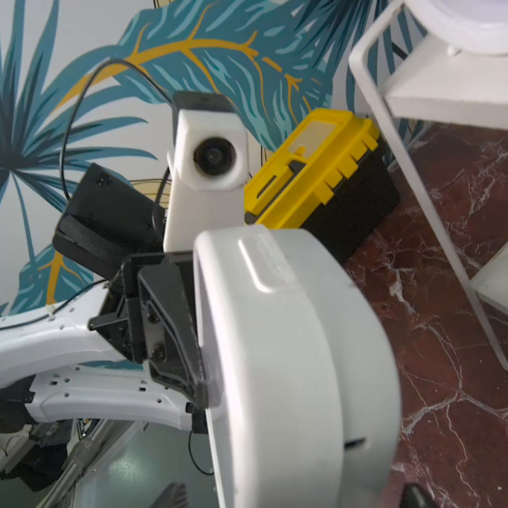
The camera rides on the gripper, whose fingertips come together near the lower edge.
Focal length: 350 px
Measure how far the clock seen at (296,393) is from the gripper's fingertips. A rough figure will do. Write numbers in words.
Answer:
Forty-one millimetres
